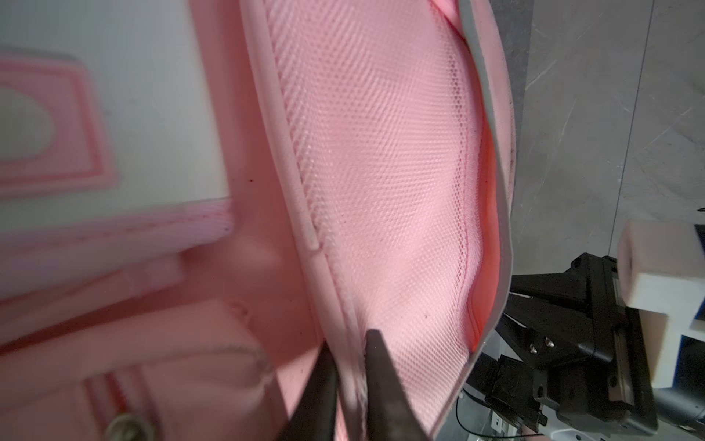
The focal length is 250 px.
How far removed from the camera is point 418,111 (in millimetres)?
95

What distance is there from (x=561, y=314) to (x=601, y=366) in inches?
1.31

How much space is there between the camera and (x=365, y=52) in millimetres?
75

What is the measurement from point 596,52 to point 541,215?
0.348 metres

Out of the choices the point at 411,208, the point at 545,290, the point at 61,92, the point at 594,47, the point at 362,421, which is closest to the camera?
the point at 61,92

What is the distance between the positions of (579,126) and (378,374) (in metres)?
0.742

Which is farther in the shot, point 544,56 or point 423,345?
point 544,56

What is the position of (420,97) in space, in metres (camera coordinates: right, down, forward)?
(0.026, -0.040, 0.095)

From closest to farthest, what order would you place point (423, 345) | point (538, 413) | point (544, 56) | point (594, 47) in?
point (423, 345), point (538, 413), point (594, 47), point (544, 56)

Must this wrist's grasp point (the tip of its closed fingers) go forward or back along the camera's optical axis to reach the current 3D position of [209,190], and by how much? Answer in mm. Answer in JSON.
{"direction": "back", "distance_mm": 26}

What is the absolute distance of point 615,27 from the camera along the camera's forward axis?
1.641 ft

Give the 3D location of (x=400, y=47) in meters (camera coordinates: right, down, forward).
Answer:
(0.017, -0.053, 0.086)

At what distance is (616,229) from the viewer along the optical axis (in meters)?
0.536

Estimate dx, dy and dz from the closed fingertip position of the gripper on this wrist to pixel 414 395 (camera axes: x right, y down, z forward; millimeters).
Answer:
(32, 37, 30)

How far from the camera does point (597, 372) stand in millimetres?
155

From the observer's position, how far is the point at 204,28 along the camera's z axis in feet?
0.205

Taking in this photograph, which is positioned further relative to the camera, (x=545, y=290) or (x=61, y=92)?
(x=545, y=290)

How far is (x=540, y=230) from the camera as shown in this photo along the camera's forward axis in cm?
64.1

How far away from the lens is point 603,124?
0.533 meters

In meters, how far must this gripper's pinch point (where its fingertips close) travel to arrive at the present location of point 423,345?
0.052

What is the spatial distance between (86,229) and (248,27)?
0.055 metres

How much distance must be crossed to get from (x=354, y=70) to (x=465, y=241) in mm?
106

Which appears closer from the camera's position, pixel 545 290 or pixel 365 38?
pixel 365 38

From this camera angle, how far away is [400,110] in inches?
3.48

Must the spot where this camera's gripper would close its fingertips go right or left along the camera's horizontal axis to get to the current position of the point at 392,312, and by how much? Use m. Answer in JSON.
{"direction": "right", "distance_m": 0.019}

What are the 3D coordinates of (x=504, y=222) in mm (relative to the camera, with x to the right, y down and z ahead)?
(90, 7, 146)
